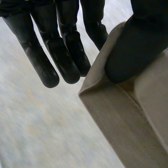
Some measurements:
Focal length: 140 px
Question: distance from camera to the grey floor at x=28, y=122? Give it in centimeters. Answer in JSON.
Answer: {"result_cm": 68.7}

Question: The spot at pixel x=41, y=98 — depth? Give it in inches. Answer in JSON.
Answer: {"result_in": 28.1}

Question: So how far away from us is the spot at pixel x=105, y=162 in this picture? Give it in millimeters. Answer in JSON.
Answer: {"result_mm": 655}

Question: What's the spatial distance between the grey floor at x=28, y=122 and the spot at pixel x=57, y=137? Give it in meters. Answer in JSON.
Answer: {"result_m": 0.165}

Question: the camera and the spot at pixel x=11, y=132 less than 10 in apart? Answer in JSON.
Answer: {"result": false}

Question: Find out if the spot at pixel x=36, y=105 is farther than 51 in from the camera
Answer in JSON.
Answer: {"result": false}

